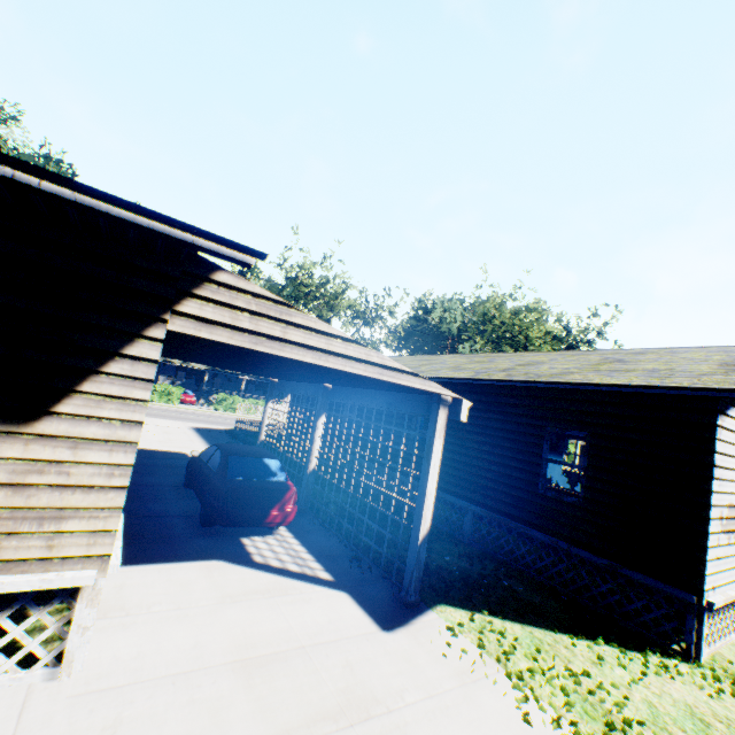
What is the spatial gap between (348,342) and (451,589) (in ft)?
18.0

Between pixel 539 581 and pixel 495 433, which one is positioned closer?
pixel 539 581

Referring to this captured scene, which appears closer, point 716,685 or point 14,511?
point 14,511

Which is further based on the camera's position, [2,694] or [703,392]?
[703,392]

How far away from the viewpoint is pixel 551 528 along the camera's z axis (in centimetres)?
847

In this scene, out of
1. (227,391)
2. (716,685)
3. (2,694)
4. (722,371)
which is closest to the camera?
(2,694)

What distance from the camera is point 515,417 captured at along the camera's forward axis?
9.85 m

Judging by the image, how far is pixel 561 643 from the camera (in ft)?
19.9

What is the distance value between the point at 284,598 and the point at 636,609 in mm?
7612

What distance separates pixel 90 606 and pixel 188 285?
3621 mm

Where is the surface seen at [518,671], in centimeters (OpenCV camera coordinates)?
(208, 418, 506)

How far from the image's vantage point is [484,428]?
10602 mm

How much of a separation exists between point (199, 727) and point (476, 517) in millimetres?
8293

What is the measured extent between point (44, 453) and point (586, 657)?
7.91 m

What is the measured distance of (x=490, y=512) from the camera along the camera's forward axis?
977 cm

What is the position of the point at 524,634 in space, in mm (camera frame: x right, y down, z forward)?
(2616, 4456, 6133)

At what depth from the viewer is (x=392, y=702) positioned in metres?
4.19

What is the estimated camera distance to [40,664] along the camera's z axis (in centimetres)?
367

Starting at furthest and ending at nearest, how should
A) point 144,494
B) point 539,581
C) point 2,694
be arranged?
1. point 144,494
2. point 539,581
3. point 2,694

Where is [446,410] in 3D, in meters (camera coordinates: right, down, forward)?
(1.44, 0.79, 6.75)

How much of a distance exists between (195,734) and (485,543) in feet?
29.2

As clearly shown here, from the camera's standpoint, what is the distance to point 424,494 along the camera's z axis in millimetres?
6527

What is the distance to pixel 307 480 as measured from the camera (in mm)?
10453
